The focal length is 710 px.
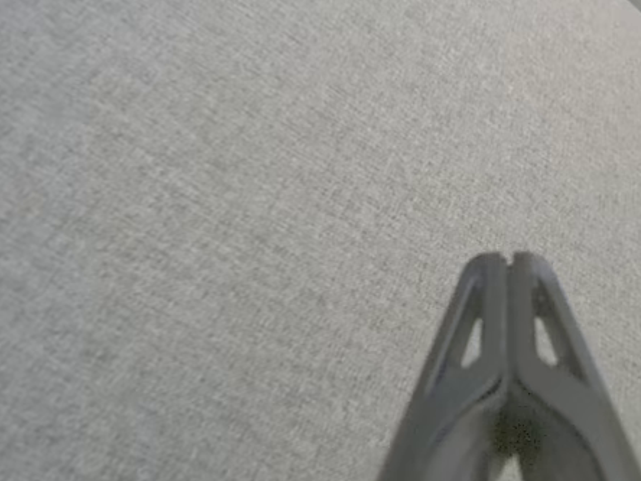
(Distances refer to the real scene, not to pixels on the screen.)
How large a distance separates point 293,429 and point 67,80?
0.10m

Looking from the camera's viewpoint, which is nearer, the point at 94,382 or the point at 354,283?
the point at 94,382

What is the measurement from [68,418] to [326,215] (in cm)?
7.9

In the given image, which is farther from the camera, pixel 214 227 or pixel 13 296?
pixel 214 227

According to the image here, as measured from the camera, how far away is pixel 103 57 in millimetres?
195

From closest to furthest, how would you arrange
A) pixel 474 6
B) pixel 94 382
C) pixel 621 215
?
pixel 94 382 → pixel 621 215 → pixel 474 6

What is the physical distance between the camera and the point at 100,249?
17.1cm

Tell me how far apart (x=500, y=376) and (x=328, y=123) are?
0.15 m

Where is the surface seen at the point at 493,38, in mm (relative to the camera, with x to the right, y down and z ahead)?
(69, -84, 281)

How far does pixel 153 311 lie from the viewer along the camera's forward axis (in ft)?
0.56

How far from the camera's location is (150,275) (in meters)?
0.17

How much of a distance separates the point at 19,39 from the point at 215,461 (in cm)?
11.0

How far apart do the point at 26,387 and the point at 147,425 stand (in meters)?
0.02

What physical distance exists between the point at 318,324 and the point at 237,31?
0.304ft

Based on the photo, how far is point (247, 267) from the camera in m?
0.18

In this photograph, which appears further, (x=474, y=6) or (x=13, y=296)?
(x=474, y=6)

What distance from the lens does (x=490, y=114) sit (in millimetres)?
252

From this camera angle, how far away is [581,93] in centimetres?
29.1

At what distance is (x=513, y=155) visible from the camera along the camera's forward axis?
0.25 meters

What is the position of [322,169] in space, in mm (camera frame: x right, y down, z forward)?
(1, -20, 206)

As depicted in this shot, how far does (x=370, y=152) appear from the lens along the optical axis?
0.713 ft

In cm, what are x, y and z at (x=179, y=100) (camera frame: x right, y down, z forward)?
(-3.5, -3.7, 19.8)

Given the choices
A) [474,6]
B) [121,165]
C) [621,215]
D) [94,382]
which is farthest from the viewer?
[474,6]
